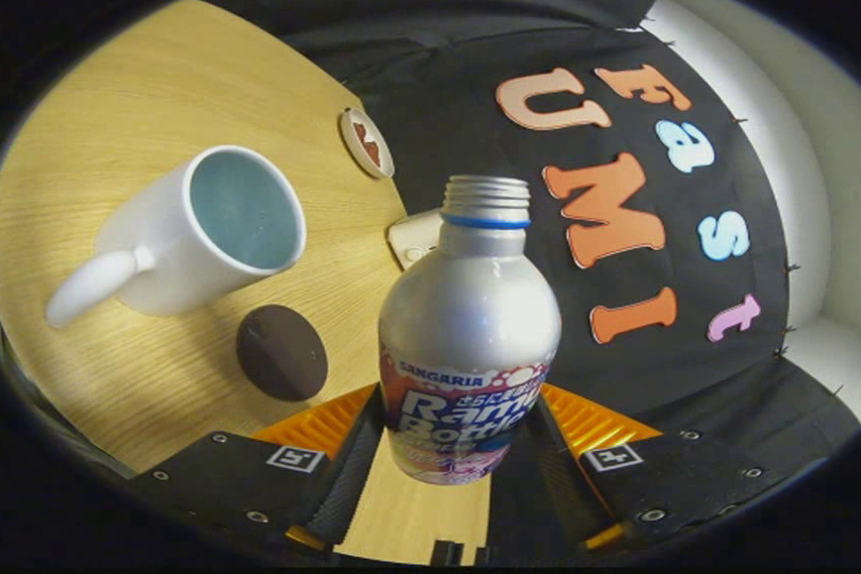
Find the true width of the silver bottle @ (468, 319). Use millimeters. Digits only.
64
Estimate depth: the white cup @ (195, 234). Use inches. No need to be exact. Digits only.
4
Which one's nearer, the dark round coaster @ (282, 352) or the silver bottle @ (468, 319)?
silver bottle
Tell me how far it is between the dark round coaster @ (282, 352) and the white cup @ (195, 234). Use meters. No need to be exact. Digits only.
0.16
